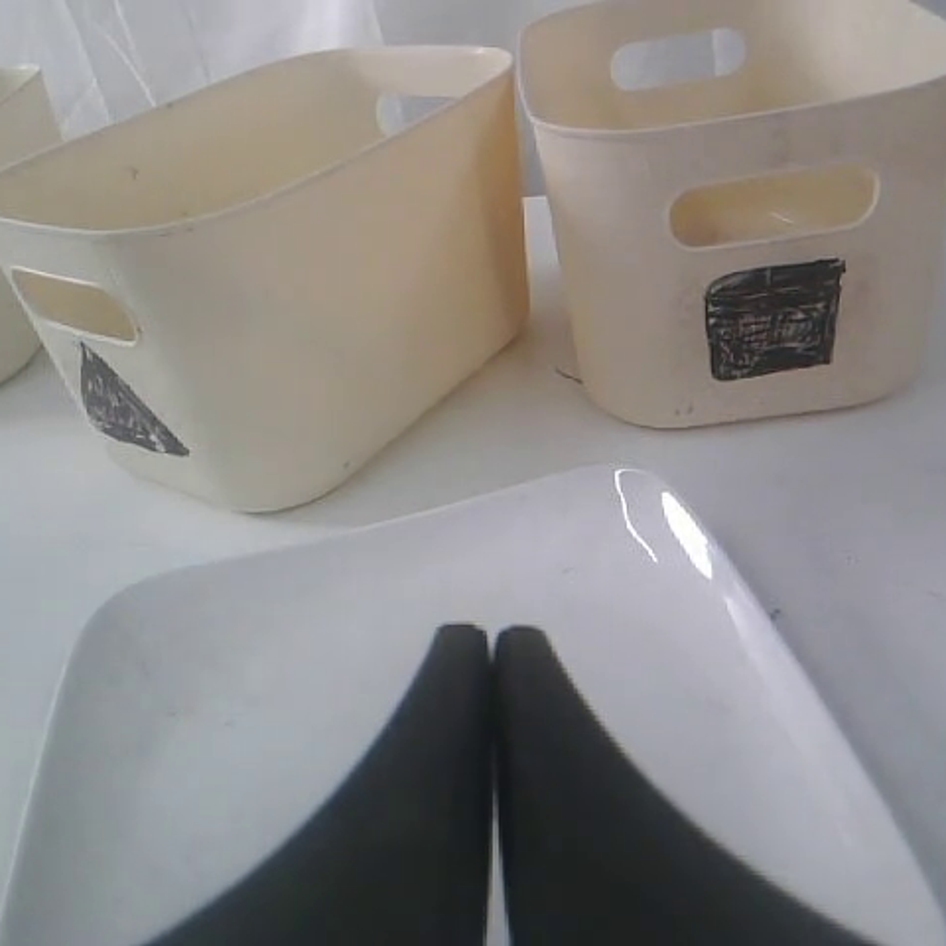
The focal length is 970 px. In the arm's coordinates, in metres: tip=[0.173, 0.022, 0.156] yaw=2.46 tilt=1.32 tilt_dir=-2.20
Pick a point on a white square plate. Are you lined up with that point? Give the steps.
White square plate: at (249, 673)
Where the gripper would land if lowered vertically: below the image
Error right in the image ~ -0.120 m
Error up in the image ~ 0.172 m
Image right, in the arm's axes = (cos(yaw), sin(yaw)) = (cos(2.46), sin(2.46)) = (-0.777, 0.630)
Image up, in the arm's axes = (-sin(yaw), cos(yaw)) = (-0.630, -0.777)
Move = error right * image right + error up * image up = -0.120 * (-0.777, 0.630) + 0.172 * (-0.630, -0.777) = (-0.015, -0.209) m
Target = tip + move = (0.173, 0.022) + (-0.015, -0.209) = (0.158, -0.187) m
Length of the move = sqrt((-0.015)**2 + (-0.209)**2) = 0.210 m
Lined up (within 0.02 m)? 0.210 >= 0.02, so no
